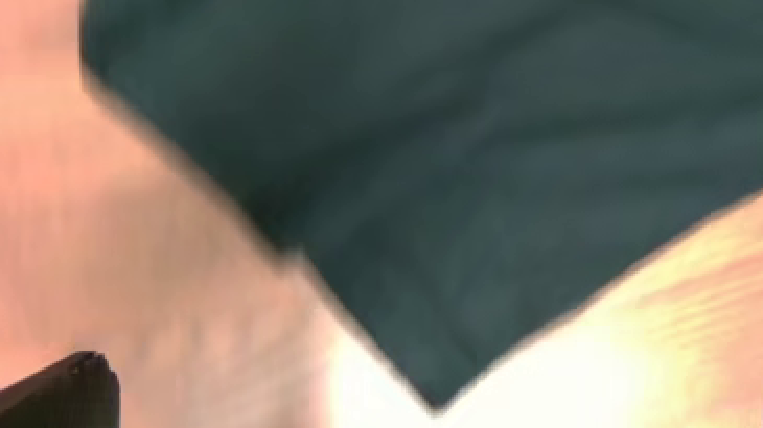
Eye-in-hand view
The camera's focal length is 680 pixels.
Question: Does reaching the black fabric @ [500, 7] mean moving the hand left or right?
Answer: right

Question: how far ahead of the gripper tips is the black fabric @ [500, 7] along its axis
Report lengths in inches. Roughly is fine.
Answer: 14 inches

